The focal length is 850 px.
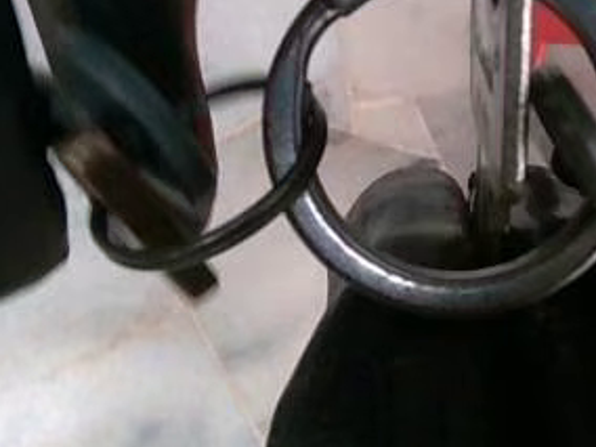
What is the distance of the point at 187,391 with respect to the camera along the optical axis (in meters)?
0.905

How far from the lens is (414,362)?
64 millimetres

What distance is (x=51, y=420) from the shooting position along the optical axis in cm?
86.2

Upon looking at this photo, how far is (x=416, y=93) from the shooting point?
3.131 ft

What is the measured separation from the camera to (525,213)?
0.068 m

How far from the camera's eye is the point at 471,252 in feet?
0.228

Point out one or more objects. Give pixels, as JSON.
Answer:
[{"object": "large steel ring", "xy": [460, 124]}, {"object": "key", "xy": [502, 43]}]

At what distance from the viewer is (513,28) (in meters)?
0.064

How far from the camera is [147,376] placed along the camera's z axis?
888 mm
